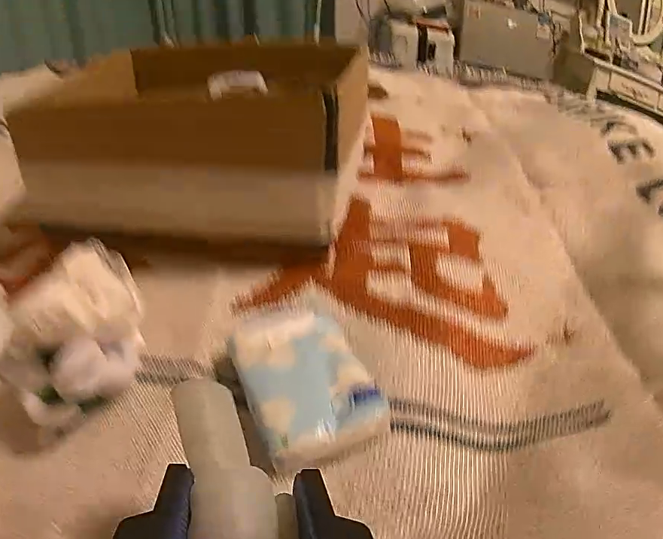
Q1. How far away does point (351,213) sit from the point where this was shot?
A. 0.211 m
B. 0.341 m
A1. B

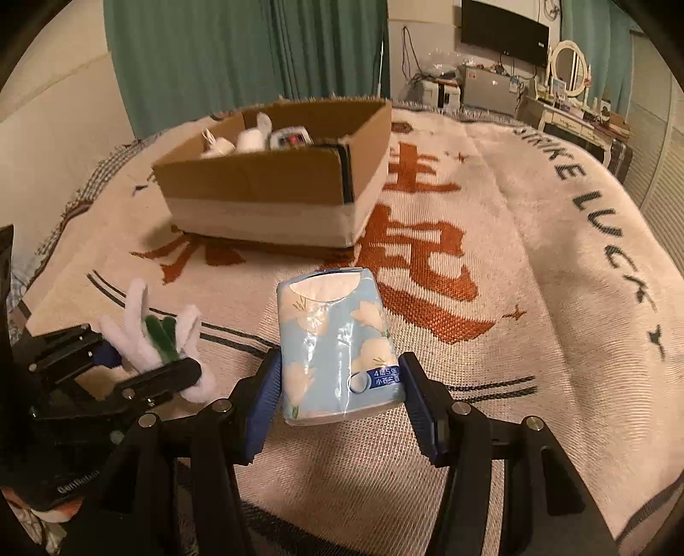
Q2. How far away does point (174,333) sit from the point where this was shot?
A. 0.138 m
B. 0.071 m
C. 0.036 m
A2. A

